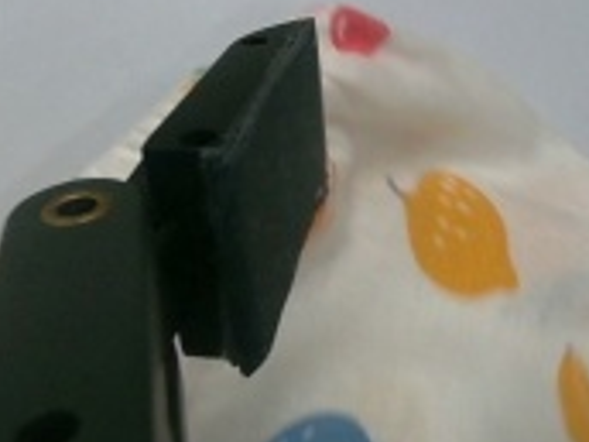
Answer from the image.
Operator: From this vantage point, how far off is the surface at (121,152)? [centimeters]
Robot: 18.9 centimeters
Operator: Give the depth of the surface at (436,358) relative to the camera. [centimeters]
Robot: 16.3 centimeters
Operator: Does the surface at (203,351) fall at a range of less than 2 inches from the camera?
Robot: No
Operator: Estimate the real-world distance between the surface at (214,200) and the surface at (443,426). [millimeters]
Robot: 89 millimeters
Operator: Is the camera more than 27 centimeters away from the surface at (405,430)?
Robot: No
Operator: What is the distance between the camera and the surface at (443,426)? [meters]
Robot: 0.151 meters
